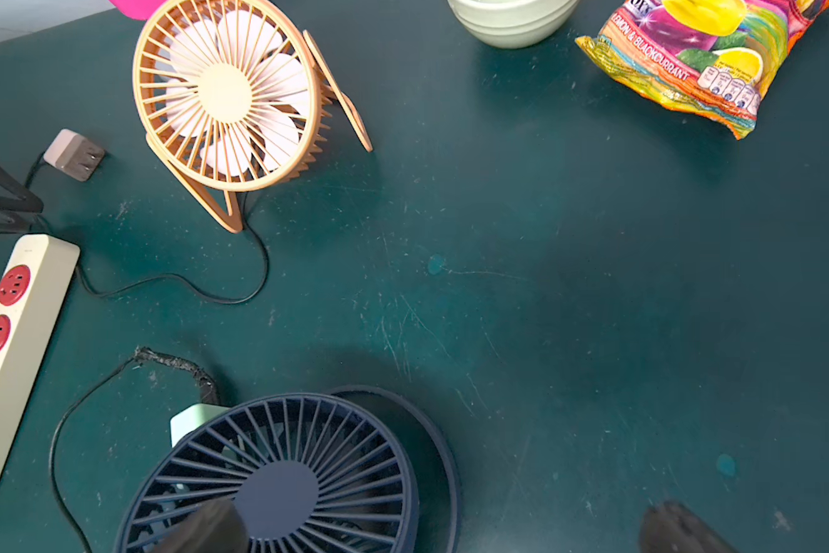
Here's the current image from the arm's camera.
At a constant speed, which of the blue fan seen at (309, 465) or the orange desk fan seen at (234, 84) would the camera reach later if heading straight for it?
the orange desk fan

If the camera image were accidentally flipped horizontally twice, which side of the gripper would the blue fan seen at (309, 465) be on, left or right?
left

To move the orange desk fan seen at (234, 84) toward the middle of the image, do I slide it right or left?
right

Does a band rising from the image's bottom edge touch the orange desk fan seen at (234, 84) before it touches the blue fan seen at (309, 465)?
no

